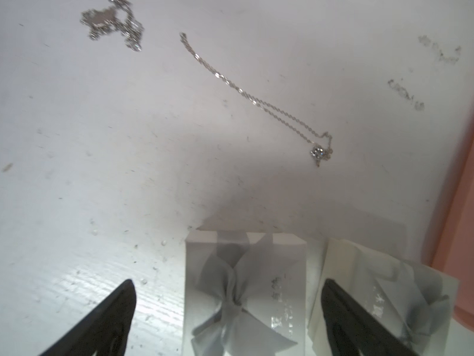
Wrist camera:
**Question:** What distance along the pointing axis separates the jaws from the white bow-topped cardboard jewelry box at pixel column 245, row 270?
**Answer:** 1.8 cm

**Question:** Give me the side offset to the white bow-topped cardboard jewelry box at pixel column 245, row 270, measured from the fingertips.
**Answer:** 0.9 cm to the right

